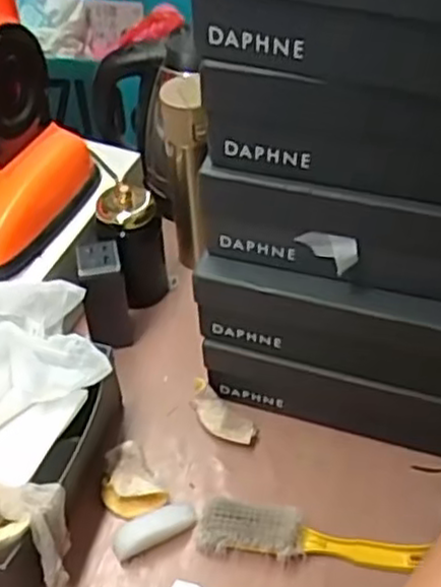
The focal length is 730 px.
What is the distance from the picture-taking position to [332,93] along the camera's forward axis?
0.571 meters

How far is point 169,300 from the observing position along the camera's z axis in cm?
93.2

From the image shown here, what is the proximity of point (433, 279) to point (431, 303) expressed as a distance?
21 millimetres

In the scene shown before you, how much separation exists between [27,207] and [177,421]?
11.26 inches

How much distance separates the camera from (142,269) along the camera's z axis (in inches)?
35.12

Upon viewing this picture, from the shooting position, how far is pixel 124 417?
79.8cm

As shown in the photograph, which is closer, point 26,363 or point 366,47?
point 366,47

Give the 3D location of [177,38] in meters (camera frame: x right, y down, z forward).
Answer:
(-0.051, -0.296, 0.915)

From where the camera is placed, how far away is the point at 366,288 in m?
0.669

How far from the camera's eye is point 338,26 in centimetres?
53.0

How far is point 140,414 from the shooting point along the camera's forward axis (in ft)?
2.642

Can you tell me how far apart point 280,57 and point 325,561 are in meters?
0.448

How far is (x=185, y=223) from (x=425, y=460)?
0.423m

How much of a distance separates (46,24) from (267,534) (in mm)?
878

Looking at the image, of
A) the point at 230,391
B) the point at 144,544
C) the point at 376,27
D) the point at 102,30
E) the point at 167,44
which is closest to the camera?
the point at 376,27

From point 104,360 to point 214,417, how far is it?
14.5 centimetres

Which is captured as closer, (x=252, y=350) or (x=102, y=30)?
(x=252, y=350)

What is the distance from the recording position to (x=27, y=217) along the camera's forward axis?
0.822 metres

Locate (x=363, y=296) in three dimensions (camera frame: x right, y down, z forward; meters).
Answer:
(0.129, 0.004, 0.664)

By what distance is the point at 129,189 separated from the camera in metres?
0.833

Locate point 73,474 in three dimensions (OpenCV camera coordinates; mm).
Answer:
(-149, 184, 723)

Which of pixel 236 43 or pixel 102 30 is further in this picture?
pixel 102 30

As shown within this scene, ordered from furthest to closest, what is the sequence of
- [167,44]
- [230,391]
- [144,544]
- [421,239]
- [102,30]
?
[102,30] → [167,44] → [230,391] → [144,544] → [421,239]
